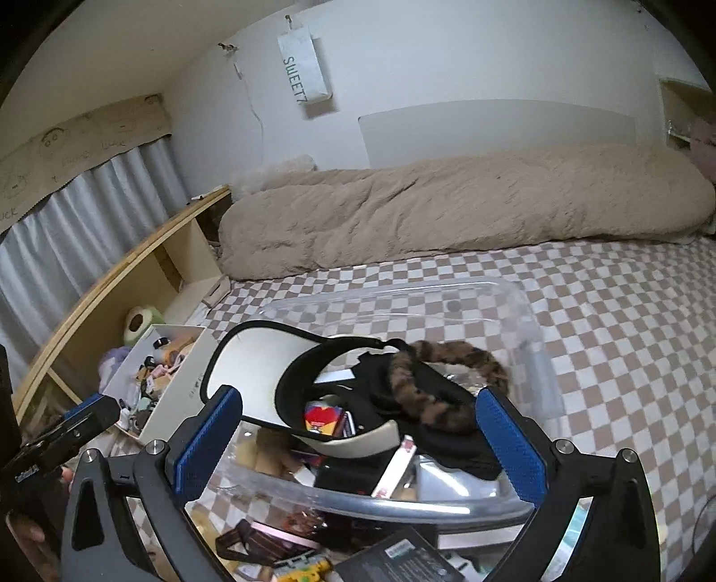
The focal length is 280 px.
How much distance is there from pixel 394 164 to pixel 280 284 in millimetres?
585

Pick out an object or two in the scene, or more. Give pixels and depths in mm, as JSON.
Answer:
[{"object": "cream visor cap", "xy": [250, 379], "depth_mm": 334}, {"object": "leopard-print headband", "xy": [447, 385], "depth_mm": 319}]

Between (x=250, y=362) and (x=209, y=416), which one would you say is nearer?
(x=209, y=416)

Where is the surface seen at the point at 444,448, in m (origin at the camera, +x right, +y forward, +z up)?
(0.094, 0.261, -0.155)

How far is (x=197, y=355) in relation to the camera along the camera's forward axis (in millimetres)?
523

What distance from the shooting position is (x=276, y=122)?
0.855 m

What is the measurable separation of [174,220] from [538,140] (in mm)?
1295

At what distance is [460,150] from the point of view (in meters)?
0.814

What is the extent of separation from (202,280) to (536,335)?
1.067 meters

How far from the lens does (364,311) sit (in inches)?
15.66

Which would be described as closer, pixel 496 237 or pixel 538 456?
pixel 538 456

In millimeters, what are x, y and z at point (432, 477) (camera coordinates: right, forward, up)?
(85, 261, -193)

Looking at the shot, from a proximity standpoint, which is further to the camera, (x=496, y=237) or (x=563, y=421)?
(x=496, y=237)

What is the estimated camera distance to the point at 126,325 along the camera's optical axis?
0.672m

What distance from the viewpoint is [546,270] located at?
563mm

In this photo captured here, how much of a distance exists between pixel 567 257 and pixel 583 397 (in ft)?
1.344

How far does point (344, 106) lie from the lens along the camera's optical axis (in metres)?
0.788

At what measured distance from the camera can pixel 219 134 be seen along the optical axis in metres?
0.894
